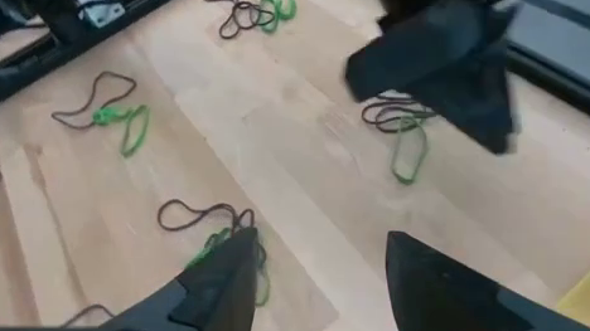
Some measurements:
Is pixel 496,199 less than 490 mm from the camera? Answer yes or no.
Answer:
yes
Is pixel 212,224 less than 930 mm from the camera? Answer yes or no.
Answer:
yes
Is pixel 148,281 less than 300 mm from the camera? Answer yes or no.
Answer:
no
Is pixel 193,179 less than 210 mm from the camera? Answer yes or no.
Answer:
no
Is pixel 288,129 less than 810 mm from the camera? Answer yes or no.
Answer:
yes
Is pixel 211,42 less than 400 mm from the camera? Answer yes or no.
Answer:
no
